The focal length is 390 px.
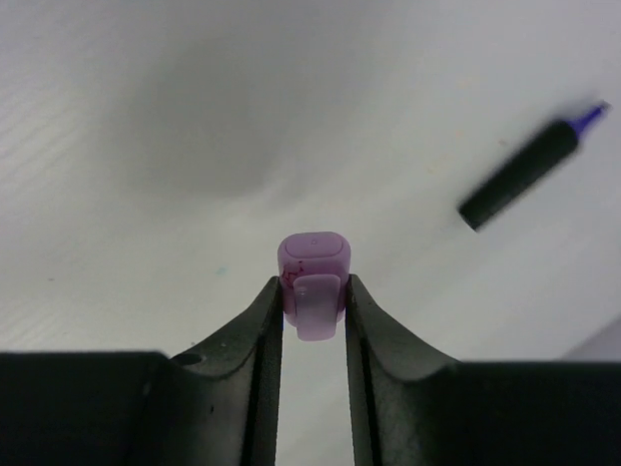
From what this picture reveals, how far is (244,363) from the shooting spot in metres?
0.072

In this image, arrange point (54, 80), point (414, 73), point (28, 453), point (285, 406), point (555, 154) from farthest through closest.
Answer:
point (285, 406)
point (555, 154)
point (414, 73)
point (54, 80)
point (28, 453)

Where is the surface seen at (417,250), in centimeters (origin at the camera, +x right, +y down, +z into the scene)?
(6.6, 1.1, 24.1)

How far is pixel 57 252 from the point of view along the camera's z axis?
0.466 ft

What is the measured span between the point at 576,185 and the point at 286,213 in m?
0.227

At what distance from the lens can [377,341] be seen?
0.280ft

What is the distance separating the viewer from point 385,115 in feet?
0.544

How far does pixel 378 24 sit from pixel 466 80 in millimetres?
56

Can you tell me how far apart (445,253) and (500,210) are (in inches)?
1.76

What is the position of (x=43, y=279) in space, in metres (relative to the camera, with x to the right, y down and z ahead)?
(-0.099, 0.017, 0.146)

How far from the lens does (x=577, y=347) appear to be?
642 millimetres

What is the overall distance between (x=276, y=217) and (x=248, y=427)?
0.375 ft

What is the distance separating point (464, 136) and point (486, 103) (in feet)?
0.059

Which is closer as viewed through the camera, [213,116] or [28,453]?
[28,453]

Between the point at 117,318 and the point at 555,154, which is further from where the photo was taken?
the point at 555,154

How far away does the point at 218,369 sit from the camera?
0.068 metres

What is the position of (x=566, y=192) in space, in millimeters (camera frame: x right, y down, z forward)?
(184, -29, 278)

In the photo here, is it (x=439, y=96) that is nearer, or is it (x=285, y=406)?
(x=439, y=96)

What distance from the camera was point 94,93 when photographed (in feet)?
0.380

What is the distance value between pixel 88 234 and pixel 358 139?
11.1 cm

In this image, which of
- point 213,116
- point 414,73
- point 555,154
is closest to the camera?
point 213,116

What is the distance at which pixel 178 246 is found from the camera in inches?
6.43

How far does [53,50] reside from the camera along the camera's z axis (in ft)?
0.346
